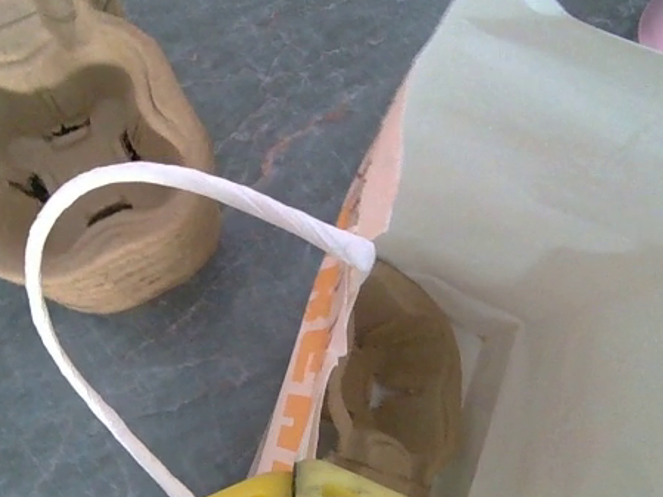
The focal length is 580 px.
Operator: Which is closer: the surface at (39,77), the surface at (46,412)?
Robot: surface at (39,77)
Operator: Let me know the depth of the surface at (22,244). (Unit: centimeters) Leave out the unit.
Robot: 23.1
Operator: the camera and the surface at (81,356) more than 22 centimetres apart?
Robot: Yes
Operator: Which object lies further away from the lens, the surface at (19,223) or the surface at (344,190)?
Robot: surface at (344,190)
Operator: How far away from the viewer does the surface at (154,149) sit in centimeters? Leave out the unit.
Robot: 25.5
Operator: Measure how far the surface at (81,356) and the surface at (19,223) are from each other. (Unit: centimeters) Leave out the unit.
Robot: 13.2
